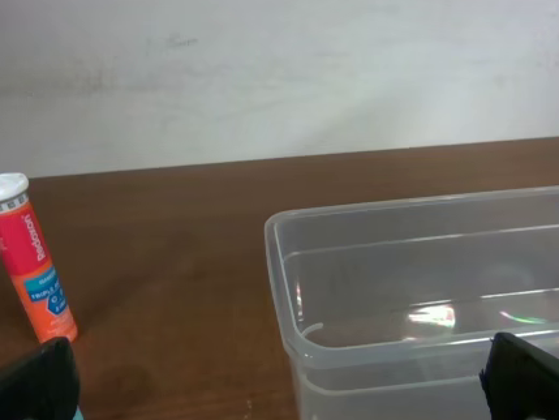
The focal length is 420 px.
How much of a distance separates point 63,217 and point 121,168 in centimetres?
13.6

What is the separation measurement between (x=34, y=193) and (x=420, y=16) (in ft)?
1.882

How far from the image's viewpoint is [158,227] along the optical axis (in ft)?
1.580

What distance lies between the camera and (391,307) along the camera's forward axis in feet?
1.155

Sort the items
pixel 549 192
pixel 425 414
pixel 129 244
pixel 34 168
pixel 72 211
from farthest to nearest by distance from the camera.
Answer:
pixel 34 168
pixel 72 211
pixel 129 244
pixel 549 192
pixel 425 414

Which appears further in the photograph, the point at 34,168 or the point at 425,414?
the point at 34,168

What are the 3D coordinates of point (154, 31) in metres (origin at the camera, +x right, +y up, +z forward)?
(-0.161, 0.229, 0.543)

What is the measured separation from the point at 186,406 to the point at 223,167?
0.387 m

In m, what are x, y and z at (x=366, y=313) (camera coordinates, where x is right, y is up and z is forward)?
(0.072, -0.085, 0.348)

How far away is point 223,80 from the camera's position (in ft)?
1.908

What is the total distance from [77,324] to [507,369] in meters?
0.347

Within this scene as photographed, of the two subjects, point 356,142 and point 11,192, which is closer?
point 11,192

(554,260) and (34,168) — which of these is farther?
(34,168)

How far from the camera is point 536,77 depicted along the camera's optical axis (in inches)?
24.71

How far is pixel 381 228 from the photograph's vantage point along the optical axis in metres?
0.316

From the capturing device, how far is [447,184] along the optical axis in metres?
0.542

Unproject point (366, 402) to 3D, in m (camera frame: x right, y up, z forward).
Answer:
(0.046, -0.100, 0.220)

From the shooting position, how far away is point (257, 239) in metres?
0.451

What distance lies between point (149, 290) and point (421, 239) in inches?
9.51

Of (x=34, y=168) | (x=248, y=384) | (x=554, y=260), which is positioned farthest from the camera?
(x=34, y=168)

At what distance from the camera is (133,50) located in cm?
55.1

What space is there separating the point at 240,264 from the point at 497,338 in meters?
0.336

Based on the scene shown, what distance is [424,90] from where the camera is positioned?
619 millimetres
